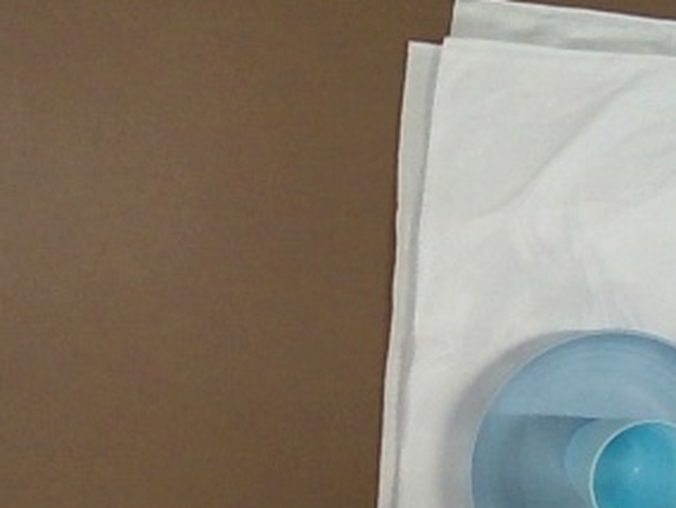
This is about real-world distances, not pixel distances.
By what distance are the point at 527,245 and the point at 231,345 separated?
8.57 inches

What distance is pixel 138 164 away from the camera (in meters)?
0.635

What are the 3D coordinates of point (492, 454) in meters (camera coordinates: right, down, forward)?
(0.107, 0.140, 0.637)

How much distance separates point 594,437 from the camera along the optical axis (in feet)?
2.071

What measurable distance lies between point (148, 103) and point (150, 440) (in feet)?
0.765

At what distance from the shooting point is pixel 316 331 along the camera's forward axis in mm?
639

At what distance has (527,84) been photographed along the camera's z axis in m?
0.656

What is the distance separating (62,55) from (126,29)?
0.048 m

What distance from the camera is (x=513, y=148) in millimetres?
653

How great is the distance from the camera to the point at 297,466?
2.080 ft

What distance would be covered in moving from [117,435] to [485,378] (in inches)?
10.22

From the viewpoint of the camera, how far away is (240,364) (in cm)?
63.4

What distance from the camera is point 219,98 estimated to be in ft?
2.104

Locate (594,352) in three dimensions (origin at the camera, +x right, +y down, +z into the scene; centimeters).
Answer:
(17.8, 7.0, 64.7)

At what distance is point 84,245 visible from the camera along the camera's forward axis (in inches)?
24.81

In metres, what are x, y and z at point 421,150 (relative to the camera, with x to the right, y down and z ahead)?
(0.057, -0.070, 0.650)

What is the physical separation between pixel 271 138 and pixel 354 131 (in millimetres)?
58

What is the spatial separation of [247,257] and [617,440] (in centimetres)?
28.3
